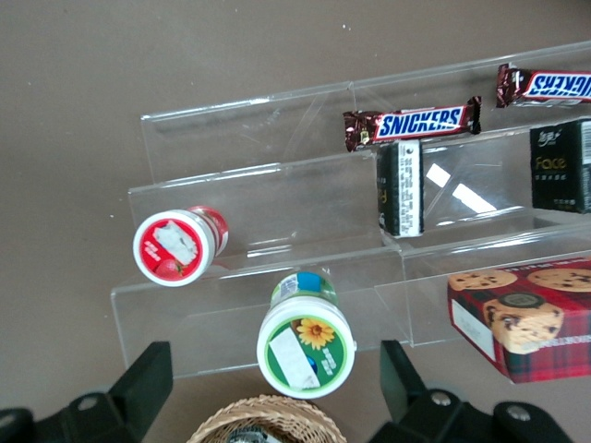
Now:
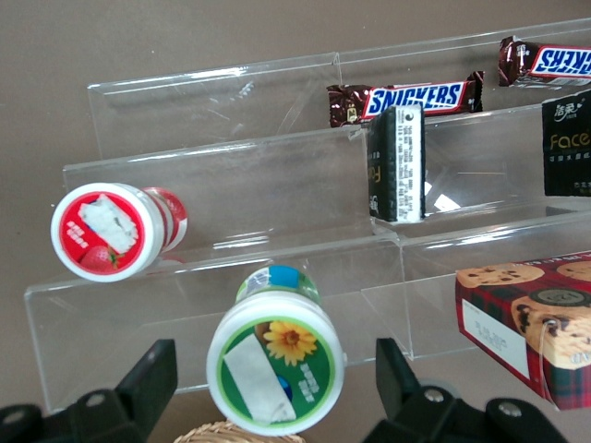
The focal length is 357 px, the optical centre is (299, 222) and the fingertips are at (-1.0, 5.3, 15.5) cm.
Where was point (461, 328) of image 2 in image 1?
[451, 321]
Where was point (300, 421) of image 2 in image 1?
[323, 388]
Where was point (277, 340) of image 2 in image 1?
[306, 331]
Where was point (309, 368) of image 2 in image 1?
[329, 351]
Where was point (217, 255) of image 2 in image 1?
[254, 261]
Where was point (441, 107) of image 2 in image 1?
[443, 129]
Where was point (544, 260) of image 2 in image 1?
[521, 267]
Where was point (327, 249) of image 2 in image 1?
[343, 258]
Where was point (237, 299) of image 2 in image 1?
[273, 299]
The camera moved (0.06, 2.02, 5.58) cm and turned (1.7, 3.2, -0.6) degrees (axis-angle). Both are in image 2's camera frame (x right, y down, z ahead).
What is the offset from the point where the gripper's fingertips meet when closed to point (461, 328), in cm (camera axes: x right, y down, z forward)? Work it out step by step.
Match in image 1: (451, 321)
Lens distortion: small
Without the rotation = (451, 321) rotated by (-1.7, -3.2, 0.6) degrees = (428, 332)
Shift in x = 428 - 461 = -33 px
Pixels from centre = 428 - 299 = 129 px
Depth = (focal length × move right - pixels from centre × move ahead) / shift = (357 × 0.06 - 129 × 5.58) / (-33) = (21.42 - 719.82) / (-33) = -698.4 / (-33) = 21.2 cm
Right of the camera = (x - centre x) × depth / focal length = (461 - 299) × 21.2 / 357 = 9.6 cm
Down from the camera = (y - centre y) × depth / focal length = (328 - 222) × 21.2 / 357 = 6.3 cm
Offset = (right, down, depth) - fingertips = (9.6, 6.3, 21.2) - (-1.0, 5.3, 15.5) = (10.6, 1.0, 5.7) cm
Between the fingers? no
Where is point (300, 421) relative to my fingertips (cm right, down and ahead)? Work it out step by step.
Match in image 1: (323, 388)
Lens distortion: small
Without the rotation = (323, 388) rotated by (-1.7, -3.2, 0.6) degrees = (301, 401)
Shift in y = 401 - 421 = -20 px
Pixels from centre = 401 - 222 = 179 px
Depth = (focal length × move down - pixels from centre × move ahead) / shift = (357 × 2.02 - 179 × 5.58) / (-20) = (721.14 - 998.82) / (-20) = -277.68 / (-20) = 13.9 cm
Right of the camera = (x - centre x) × depth / focal length = (300 - 299) × 13.9 / 357 = 0.0 cm
Down from the camera = (y - centre y) × depth / focal length = (421 - 222) × 13.9 / 357 = 7.7 cm
Offset = (right, down, depth) - fingertips = (0.0, 7.7, 13.9) - (-1.0, 5.3, 15.5) = (1.0, 2.4, -1.6) cm
Between the fingers? no
